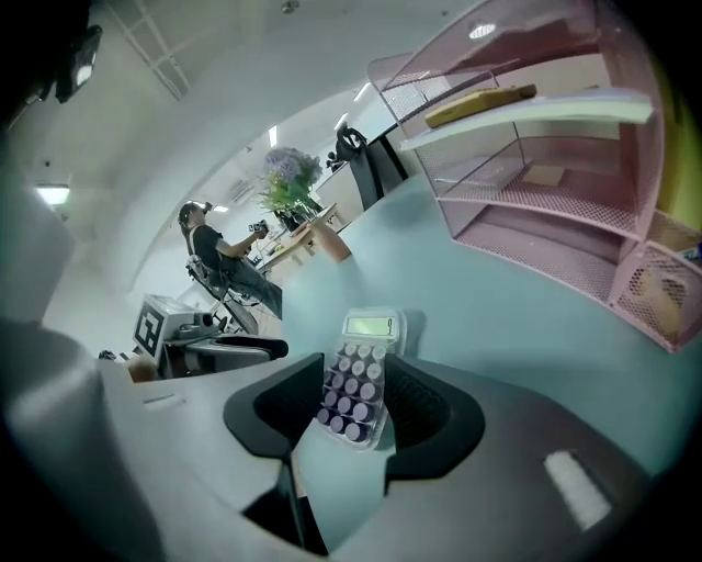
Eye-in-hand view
ok so the calculator at pixel (359, 378) and the spot at pixel (443, 270), which one is further away from the camera in this shot
a. the spot at pixel (443, 270) b. the calculator at pixel (359, 378)
-> a. the spot at pixel (443, 270)
Is the spot at pixel (445, 143) nearer the camera than the spot at pixel (320, 192), or is it the reverse?
a. the spot at pixel (320, 192) b. the spot at pixel (445, 143)
-> b. the spot at pixel (445, 143)
What distance separates the spot at pixel (355, 393) from the camera?
a. 14.1 centimetres b. 19.7 centimetres c. 27.7 centimetres d. 10.0 centimetres
-> a. 14.1 centimetres
Which is at less depth: the spot at pixel (410, 284) or the spot at pixel (286, 195)?
a. the spot at pixel (410, 284) b. the spot at pixel (286, 195)
-> a. the spot at pixel (410, 284)
Any idea how far the calculator at pixel (359, 378) is from the spot at pixel (286, 195)?
a. 89.7 centimetres b. 148.3 centimetres c. 32.8 centimetres d. 54.3 centimetres
-> c. 32.8 centimetres
Tell me the distance from the viewpoint to the spot at pixel (348, 381).
a. 22.0 centimetres b. 15.2 centimetres
-> b. 15.2 centimetres
I'd like to know the distance between the spot at pixel (348, 381) and the spot at pixel (445, 143).
a. 274.1 centimetres b. 146.5 centimetres c. 78.2 centimetres d. 41.8 centimetres
-> c. 78.2 centimetres
